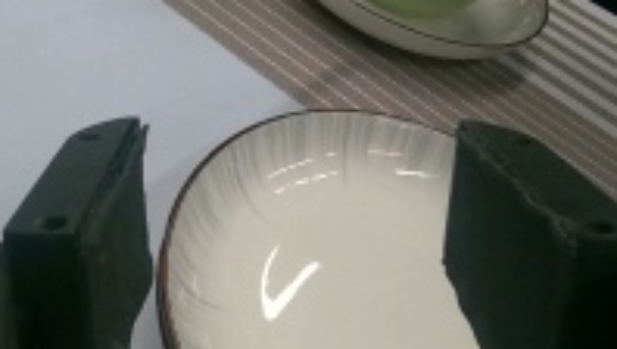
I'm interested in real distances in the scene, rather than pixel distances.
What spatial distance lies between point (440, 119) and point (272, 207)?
14.4cm

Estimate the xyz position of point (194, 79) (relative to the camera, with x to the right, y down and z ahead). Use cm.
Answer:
(-5.6, -4.7, 32.9)

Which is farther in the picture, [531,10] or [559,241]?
[531,10]

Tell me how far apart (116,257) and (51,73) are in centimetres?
23.9

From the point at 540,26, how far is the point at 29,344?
15.36 inches

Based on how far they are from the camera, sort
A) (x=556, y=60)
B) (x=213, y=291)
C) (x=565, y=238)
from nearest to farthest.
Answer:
(x=565, y=238) → (x=213, y=291) → (x=556, y=60)

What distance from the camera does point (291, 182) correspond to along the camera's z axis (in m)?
0.273

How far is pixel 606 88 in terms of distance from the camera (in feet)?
1.498

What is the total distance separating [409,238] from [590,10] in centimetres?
33.7

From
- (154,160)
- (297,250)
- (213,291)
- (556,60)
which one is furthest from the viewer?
(556,60)

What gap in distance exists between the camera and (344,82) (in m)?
0.367

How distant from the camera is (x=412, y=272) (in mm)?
277

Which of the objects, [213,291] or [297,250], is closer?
[213,291]

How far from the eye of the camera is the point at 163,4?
14.28 inches

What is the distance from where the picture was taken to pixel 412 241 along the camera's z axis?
287mm

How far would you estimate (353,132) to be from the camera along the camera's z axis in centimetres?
28.6

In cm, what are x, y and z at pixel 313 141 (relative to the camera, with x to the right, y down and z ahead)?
(0.1, -1.3, 27.8)

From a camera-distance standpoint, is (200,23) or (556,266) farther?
(200,23)

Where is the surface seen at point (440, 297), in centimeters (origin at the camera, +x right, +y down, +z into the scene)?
(5.2, 4.9, 27.3)

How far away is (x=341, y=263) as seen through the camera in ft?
0.875

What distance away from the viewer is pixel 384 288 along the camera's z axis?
0.876 ft
